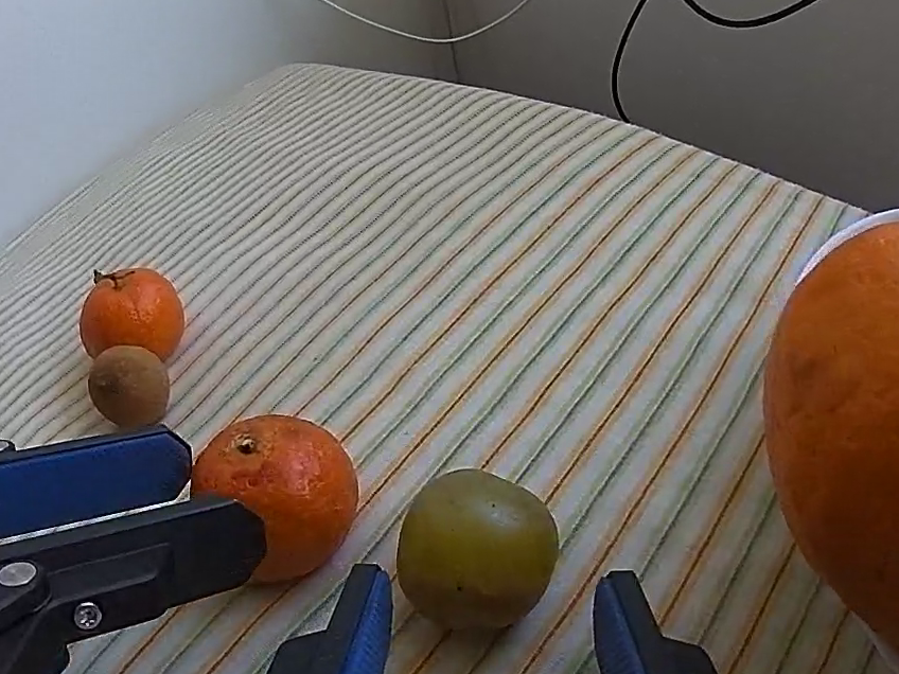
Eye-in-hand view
* **the round brown fruit at x=478, y=544 distance to camera:** 0.12 m
* **distance from camera to the brown kiwi-like fruit at x=124, y=380:** 0.17 m
* **the round brown fruit at x=478, y=544 width, estimated:** 0.03 m
* **estimated depth of the striped cloth:** 0.20 m
* **estimated 3D distance, the striped cloth at x=536, y=295 to the brown kiwi-like fruit at x=124, y=380:** 0.13 m
